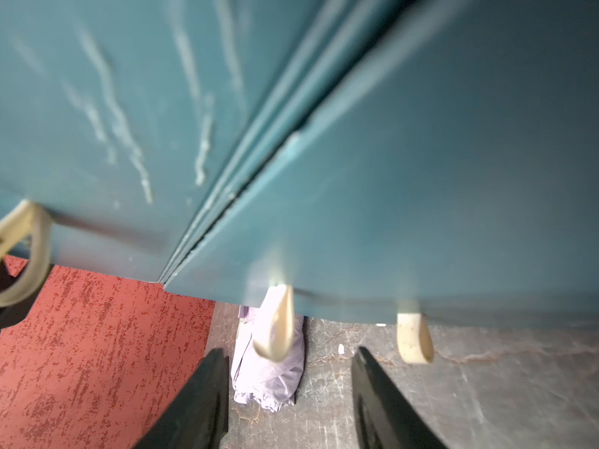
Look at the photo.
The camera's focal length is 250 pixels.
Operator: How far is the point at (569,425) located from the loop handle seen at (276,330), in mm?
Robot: 121 millimetres
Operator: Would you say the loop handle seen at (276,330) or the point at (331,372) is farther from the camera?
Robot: the point at (331,372)
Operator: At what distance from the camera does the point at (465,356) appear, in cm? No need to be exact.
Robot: 14 centimetres
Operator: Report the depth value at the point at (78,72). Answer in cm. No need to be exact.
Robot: 3 centimetres
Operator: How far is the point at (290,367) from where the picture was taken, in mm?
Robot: 236 millimetres
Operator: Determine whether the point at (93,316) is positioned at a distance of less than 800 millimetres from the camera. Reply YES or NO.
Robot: YES
